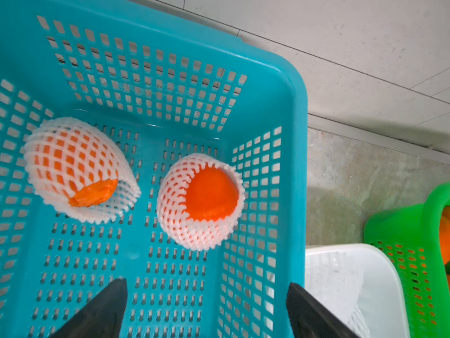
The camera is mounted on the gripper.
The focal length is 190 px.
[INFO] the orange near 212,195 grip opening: 43 mm.
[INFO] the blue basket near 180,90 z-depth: 184 mm.
